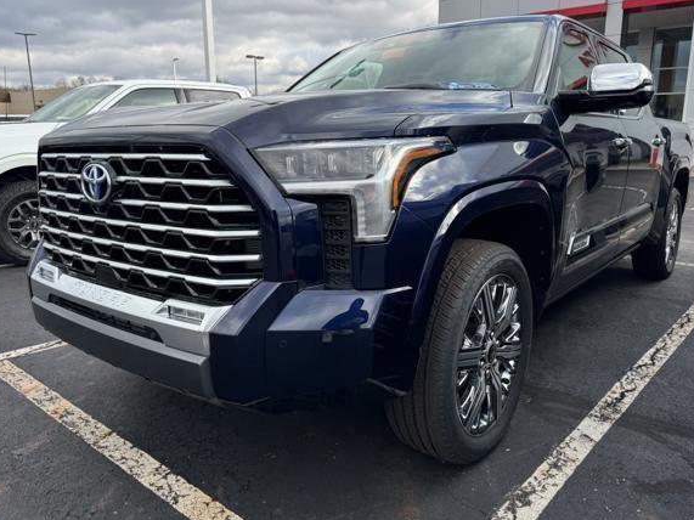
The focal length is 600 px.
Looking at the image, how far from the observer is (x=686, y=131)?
5.22 m

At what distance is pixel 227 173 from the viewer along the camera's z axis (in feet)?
5.93

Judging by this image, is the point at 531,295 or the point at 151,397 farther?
the point at 151,397

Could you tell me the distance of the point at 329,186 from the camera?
1.81m

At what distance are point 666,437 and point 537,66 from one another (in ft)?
5.85

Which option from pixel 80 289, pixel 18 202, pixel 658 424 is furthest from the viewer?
pixel 18 202

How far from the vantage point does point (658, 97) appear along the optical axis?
21542 millimetres

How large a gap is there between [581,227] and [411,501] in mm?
1657

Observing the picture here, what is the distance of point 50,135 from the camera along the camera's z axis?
250 cm

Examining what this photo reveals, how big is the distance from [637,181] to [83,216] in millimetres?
3297

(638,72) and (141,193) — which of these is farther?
(638,72)

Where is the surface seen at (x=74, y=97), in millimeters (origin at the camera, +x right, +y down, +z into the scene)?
(-3020, -1801, 6703)

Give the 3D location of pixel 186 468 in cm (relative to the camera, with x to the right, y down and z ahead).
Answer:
(-65, 84, 247)

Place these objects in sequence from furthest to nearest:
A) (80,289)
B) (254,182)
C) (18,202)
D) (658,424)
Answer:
(18,202) → (658,424) → (80,289) → (254,182)

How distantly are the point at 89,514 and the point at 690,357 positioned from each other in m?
3.20

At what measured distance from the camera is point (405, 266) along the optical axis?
1873 mm

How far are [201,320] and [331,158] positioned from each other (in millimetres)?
631

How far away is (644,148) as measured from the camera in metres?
3.93

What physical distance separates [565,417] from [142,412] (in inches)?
79.1

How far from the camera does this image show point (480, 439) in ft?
7.76

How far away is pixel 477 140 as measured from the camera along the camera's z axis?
7.06 ft

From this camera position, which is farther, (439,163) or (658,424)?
(658,424)

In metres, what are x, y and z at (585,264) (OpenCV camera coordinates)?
(1.29, 0.02, 3.26)
